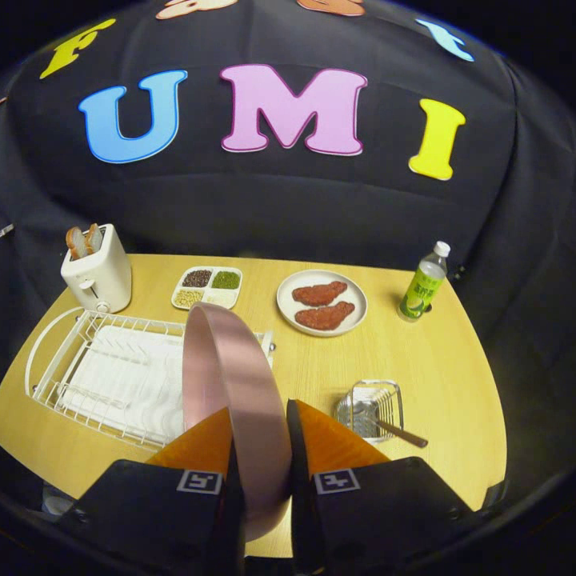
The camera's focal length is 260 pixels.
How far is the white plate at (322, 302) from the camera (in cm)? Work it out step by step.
Actual span ~ 20.2 cm
Edges: (277, 303), (366, 303)
Span in the image = 366 - 277 = 89 px
Depth = focal length * actual span / span in the image = 260 * 20.2 / 89 = 59.0 cm
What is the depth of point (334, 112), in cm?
47.0
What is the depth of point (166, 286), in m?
0.632
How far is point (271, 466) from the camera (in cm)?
7.8
